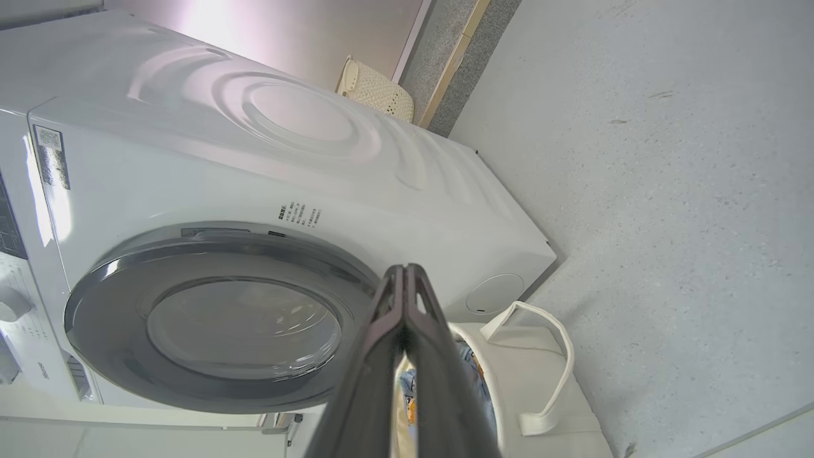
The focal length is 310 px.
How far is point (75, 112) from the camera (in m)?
0.286
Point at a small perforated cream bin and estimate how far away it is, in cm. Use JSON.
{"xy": [547, 420], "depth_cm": 32.7}
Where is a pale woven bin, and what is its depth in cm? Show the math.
Position in the image: (365, 86)
Opposite edges: (342, 74), (413, 106)
Apparent span = √((413 - 342)² + (106 - 74)²) = 78 px
Real span ≈ 24.6 cm
Depth = focal length · real span / apparent span = 310 · 24.6 / 78 = 97.8 cm
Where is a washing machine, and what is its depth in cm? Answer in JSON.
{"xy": [221, 198], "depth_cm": 35.8}
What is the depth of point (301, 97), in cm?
56.0
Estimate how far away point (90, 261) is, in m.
0.371
